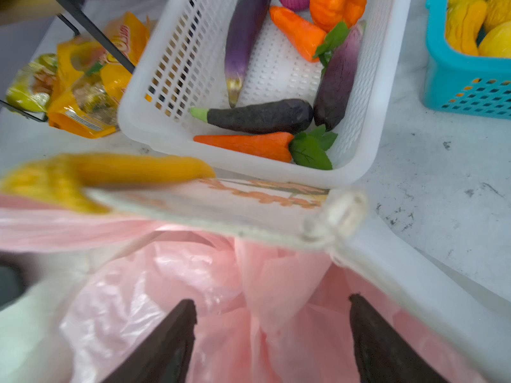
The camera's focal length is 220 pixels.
Question: Please report the distance between the lens and the eggplant at 336,83. Report lengths in centimeters. Number only.
Answer: 25.3

Question: will need to grip the eggplant at 336,83, how wide is it
Report lengths in centimeters. Number only.
Answer: 3.6

Question: Quick one: depth of the teal basket, in centimeters? Number only.
Answer: 19.5

